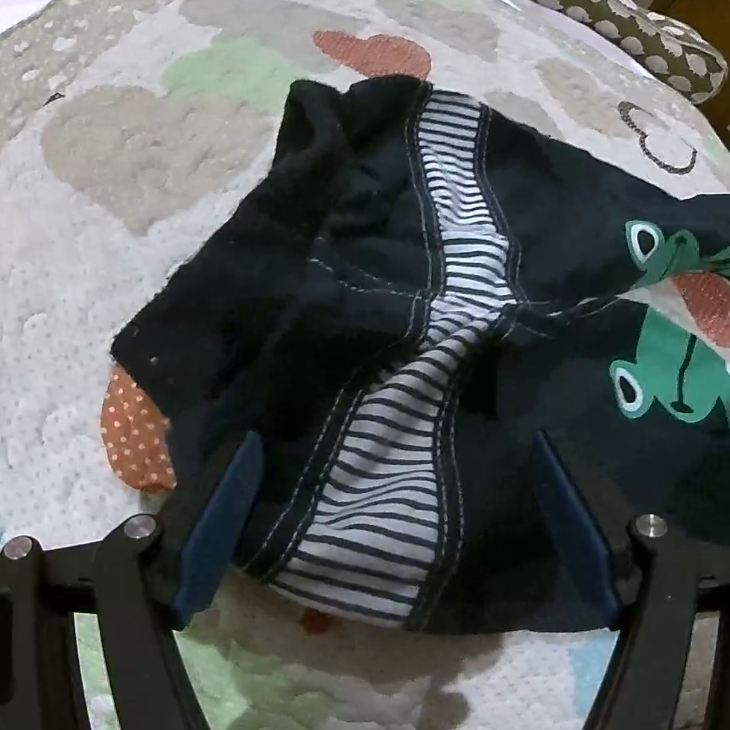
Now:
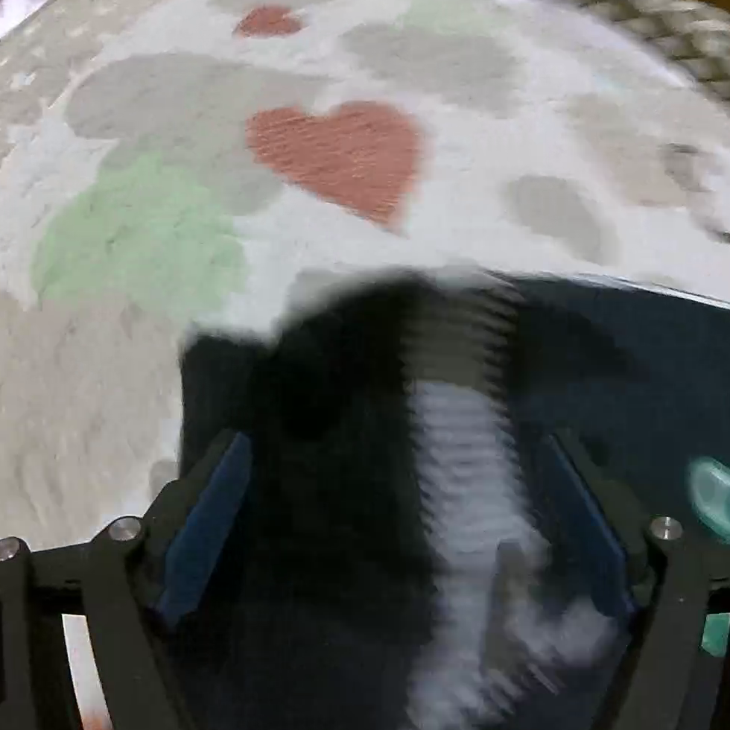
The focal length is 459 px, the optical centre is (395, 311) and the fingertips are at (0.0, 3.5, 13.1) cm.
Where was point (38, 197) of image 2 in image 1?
[164, 48]
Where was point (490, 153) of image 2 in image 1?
[478, 77]
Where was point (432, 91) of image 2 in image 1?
[439, 39]
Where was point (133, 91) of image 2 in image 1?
[229, 7]
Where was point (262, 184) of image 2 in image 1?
[326, 62]
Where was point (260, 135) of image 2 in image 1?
[322, 42]
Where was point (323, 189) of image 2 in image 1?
[366, 72]
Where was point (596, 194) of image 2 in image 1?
[559, 114]
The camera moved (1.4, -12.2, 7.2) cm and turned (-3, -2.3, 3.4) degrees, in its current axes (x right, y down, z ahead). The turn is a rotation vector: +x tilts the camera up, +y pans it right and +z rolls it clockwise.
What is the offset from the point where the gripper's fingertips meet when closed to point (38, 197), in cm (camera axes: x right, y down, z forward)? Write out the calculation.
In image 1: (164, 48)
Lens distortion: too large to triangulate
Depth ≈ 16.0 cm
Right of the camera ≈ -16.6 cm
Down from the camera ≈ -5.3 cm
From the fingertips = (right, down, depth) - fingertips = (-16.6, -5.3, 16.0) - (0.0, 3.5, 13.1) = (-16.6, -8.8, 2.9) cm
Would the fingertips close on that exact spot? no
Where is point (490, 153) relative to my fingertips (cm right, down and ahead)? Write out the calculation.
In image 1: (478, 77)
Lens distortion: too large to triangulate
Depth ≈ 24.9 cm
Right of the camera ≈ 5.4 cm
Down from the camera ≈ -9.1 cm
From the fingertips = (right, down, depth) - fingertips = (5.4, -9.1, 24.9) - (0.0, 3.5, 13.1) = (5.4, -12.6, 11.8) cm
Would the fingertips close on that exact spot? no
